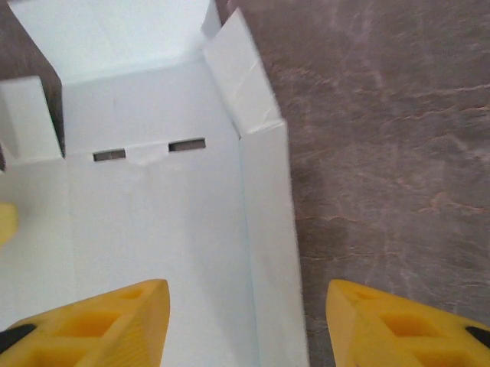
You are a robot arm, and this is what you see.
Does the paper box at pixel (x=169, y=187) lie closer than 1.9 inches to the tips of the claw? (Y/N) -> N
